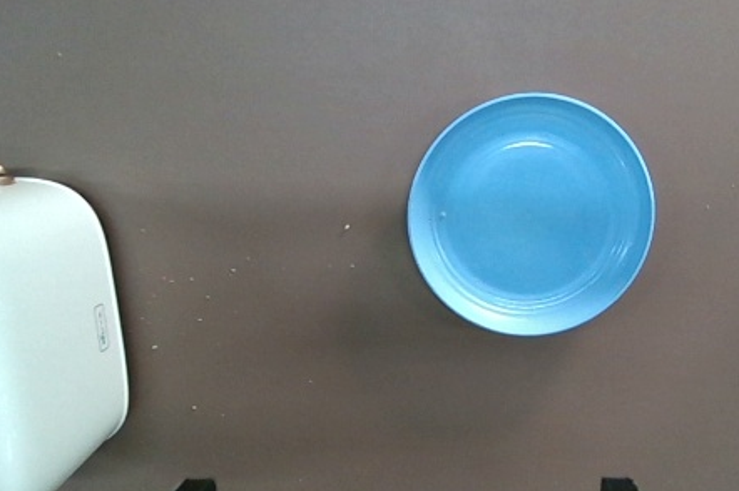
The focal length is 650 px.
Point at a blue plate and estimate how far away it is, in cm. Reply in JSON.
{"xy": [534, 194], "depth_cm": 53.0}
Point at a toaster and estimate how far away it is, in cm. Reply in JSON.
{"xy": [14, 286], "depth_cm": 40.6}
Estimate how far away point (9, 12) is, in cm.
49.0
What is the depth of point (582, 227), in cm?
53.5
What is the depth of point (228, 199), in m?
0.529
